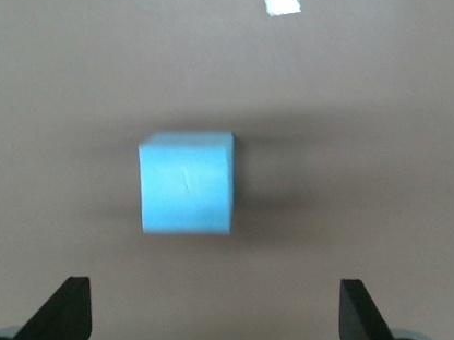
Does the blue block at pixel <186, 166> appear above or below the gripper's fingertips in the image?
above
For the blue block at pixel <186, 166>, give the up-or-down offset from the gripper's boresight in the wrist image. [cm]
up by 2.7 centimeters
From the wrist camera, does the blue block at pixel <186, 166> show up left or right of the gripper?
left
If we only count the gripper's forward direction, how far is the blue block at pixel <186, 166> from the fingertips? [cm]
11.6 centimeters
